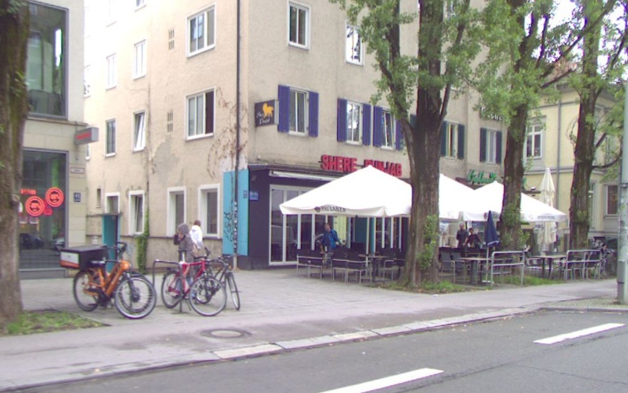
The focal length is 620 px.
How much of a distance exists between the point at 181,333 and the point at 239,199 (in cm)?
1290

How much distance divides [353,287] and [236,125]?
8.12 meters

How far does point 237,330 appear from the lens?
367 inches

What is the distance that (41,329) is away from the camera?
8.59 meters

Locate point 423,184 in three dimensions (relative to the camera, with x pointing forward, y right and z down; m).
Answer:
(17.31, 2.90, -0.28)

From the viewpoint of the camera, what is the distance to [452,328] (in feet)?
35.3

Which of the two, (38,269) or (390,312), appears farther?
(38,269)

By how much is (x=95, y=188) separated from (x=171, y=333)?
904 inches

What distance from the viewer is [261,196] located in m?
21.7

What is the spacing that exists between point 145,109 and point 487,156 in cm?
1701

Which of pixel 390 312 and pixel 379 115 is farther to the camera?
pixel 379 115

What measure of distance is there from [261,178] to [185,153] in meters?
4.13

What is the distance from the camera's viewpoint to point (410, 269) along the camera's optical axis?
57.2 ft

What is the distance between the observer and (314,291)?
1527 centimetres

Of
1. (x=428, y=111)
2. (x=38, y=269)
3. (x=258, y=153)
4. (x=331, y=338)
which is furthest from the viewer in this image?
(x=258, y=153)

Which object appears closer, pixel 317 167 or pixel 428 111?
pixel 428 111

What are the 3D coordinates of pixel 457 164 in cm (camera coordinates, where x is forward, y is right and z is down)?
(3093, 674, -145)

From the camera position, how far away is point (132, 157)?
1075 inches

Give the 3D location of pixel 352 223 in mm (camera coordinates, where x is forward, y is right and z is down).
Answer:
(25040, 1467, 1037)

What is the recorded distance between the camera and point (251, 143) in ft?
70.5

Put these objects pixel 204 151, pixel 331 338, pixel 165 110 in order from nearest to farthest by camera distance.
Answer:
pixel 331 338
pixel 204 151
pixel 165 110

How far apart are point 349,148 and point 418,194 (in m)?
8.27

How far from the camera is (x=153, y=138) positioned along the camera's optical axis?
25795 mm
